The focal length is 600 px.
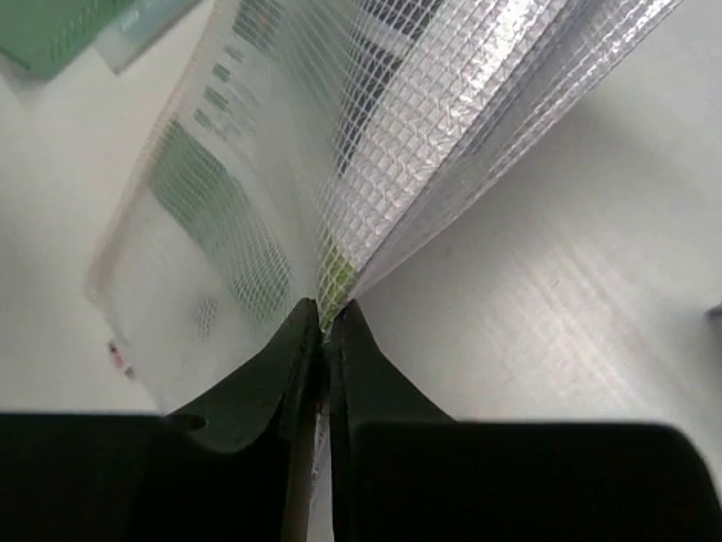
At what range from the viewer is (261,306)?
7.46 inches

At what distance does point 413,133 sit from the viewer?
0.395ft

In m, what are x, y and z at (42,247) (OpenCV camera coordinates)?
(-0.185, -0.014, 0.343)

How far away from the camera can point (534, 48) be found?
114mm

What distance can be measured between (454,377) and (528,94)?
7.36 inches

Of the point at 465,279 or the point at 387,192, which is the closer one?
the point at 387,192

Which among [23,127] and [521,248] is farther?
[23,127]

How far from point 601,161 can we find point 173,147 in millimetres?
203

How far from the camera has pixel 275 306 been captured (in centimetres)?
17.5

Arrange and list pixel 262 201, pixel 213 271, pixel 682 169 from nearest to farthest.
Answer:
1. pixel 262 201
2. pixel 213 271
3. pixel 682 169

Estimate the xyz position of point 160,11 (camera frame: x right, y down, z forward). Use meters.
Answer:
(-0.117, -0.151, 0.339)

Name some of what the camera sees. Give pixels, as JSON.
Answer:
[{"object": "mesh pouch", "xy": [385, 69]}]

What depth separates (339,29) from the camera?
0.138 meters

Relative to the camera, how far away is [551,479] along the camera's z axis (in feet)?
0.106

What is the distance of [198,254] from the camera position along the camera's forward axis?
259 millimetres

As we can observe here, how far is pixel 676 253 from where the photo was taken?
272 mm

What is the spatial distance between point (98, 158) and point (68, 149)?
2.3 cm

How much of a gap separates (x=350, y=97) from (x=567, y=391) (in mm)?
195
